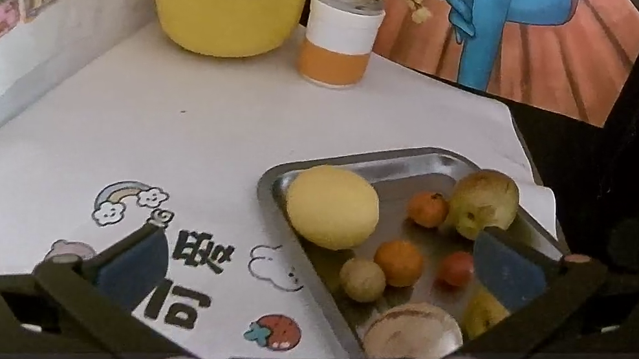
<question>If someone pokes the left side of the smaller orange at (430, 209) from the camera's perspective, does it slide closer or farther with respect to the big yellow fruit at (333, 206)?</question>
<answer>Farther</answer>
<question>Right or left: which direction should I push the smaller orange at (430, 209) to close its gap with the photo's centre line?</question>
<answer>Left</answer>
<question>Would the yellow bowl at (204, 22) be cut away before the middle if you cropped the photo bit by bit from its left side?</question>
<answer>Yes</answer>
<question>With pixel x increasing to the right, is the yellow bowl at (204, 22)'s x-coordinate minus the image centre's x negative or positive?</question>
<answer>Negative</answer>
